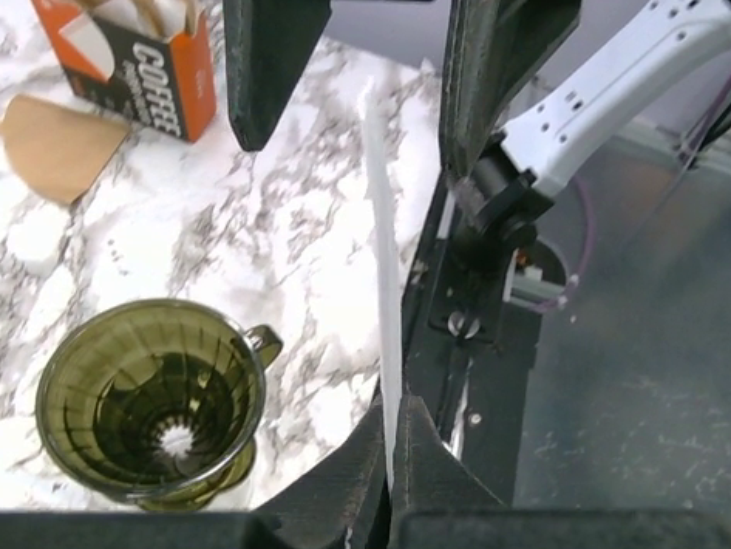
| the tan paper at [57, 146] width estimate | 11.1 centimetres |
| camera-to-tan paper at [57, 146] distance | 59.2 centimetres |
